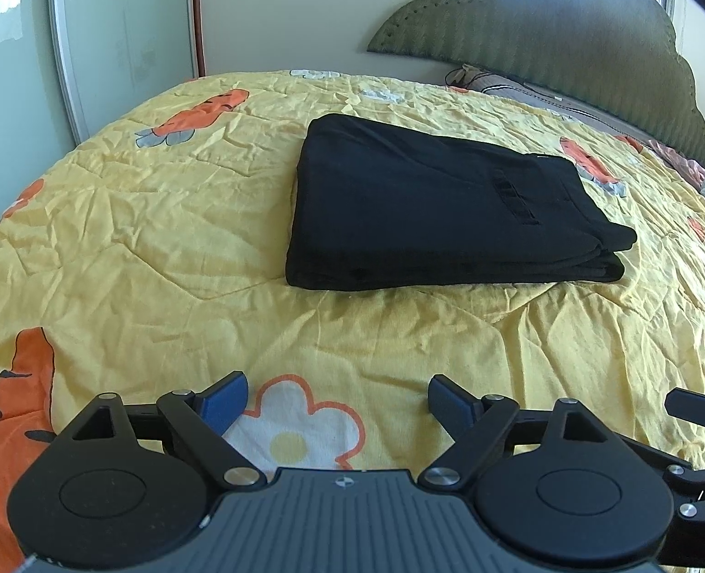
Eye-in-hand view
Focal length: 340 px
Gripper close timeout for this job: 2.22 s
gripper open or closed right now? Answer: It's open.
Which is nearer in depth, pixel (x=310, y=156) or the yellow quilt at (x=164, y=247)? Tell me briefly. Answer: The yellow quilt at (x=164, y=247) is closer to the camera.
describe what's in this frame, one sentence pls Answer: A two-jaw gripper is over a bed with a yellow printed cover, facing a folded black garment, with a padded grey-green headboard behind.
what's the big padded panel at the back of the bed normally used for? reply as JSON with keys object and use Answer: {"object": "headboard", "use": "supporting your back or head at the end of a bed"}
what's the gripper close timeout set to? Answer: 2.22 s
